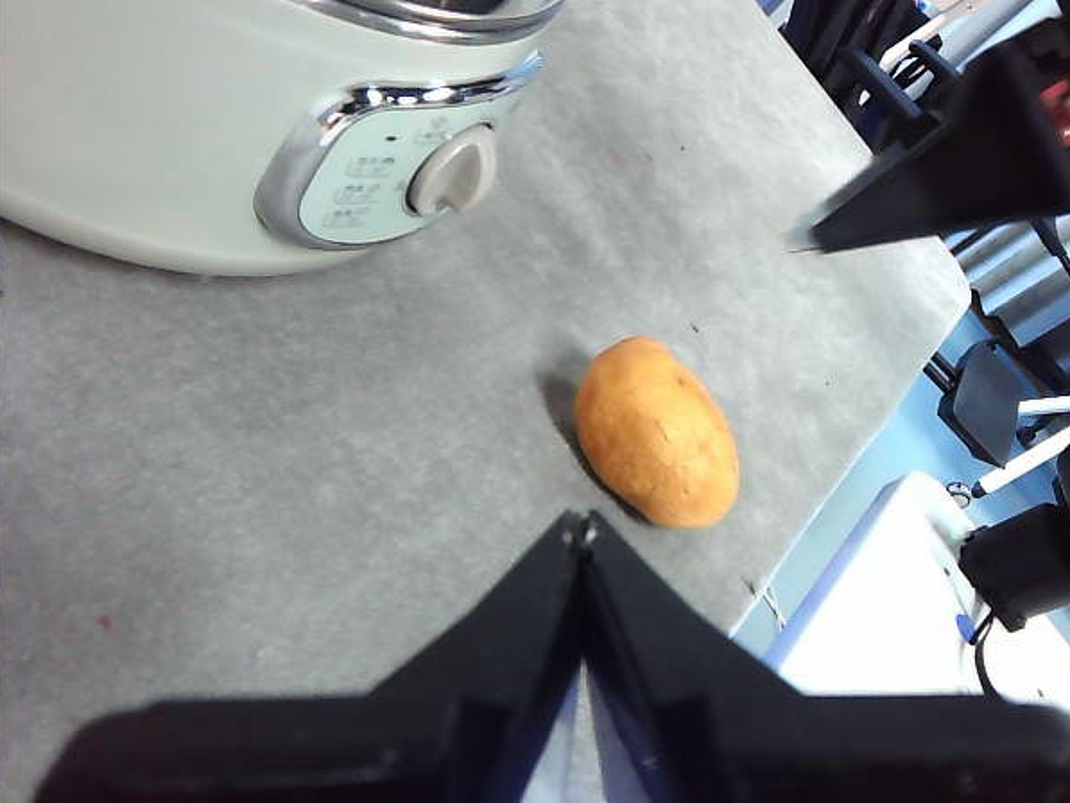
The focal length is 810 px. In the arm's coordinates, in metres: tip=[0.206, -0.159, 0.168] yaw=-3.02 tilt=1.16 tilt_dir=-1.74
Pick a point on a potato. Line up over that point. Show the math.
Potato: at (656, 436)
Where the gripper would land: (264, 776)
Gap right in the picture ≈ 0.118 m
Gap up in the picture ≈ 0.141 m
Picture right, in the arm's axes = (cos(yaw), sin(yaw)) = (cos(-3.02), sin(-3.02)) = (-0.993, -0.121)
Picture up, in the arm's axes = (-sin(yaw), cos(yaw)) = (0.121, -0.993)
Move = gap right × picture right + gap up × picture up = 0.118 × (-0.993, -0.121) + 0.141 × (0.121, -0.993) = (-0.100, -0.154) m
New position = tip + move = (0.206, -0.159) + (-0.100, -0.154) = (0.106, -0.313) m
Length of the move = √((-0.100)² + (-0.154)²) = 0.184 m
Lined up before the move (within 0.02 m)? 0.184 ≥ 0.02, so no
